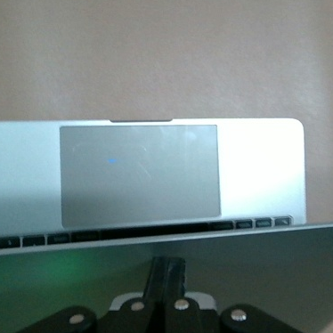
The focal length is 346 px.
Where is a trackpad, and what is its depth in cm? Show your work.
Location: (139, 175)
Edges: (61, 177), (218, 174)
Size in the image = sqrt((218 - 61)^2 + (177 - 174)^2) = 157 px
Actual size ≈ 13.5 cm
Depth = focal length * actual size / size in the image = 346 * 13.5 / 157 = 29.8 cm
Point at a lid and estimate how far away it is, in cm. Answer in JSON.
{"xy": [330, 269], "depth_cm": 19.7}
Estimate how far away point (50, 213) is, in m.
0.281
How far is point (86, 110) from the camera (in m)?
0.295
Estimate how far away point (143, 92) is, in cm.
30.6
